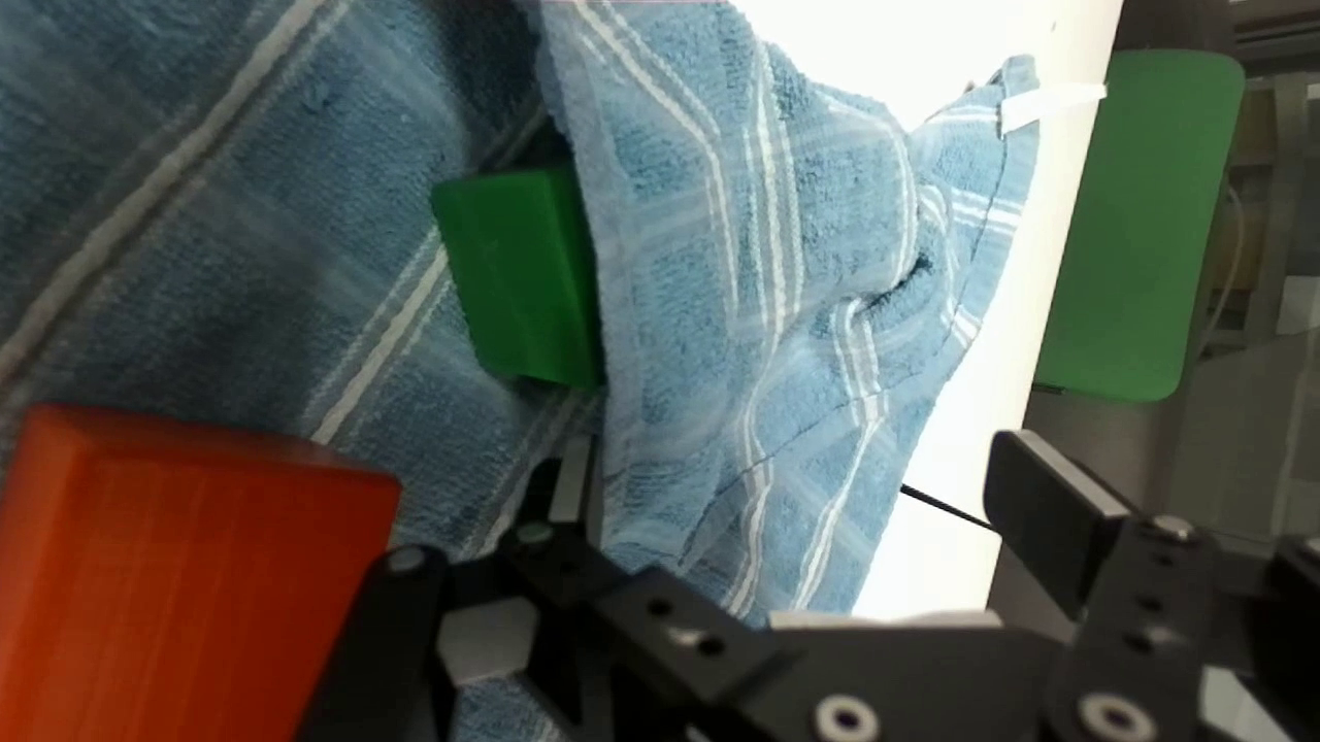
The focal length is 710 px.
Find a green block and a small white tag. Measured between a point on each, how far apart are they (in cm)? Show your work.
Green block: pixel (510, 217), depth ≈ 15.7 cm
Small white tag: pixel (1043, 101), depth ≈ 32.6 cm
Offset in the image plane ≈ 23.1 cm
Depth offset = 32.6 - 15.7 = 16.9 cm
Total distance = √(offset in the image plane² + depth offset²) = √(23.1² + 16.9²) = 28.6 cm
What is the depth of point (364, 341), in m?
0.172
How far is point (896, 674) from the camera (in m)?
0.080
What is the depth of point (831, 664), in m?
0.081
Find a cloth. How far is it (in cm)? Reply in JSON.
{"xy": [235, 132], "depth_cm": 14.6}
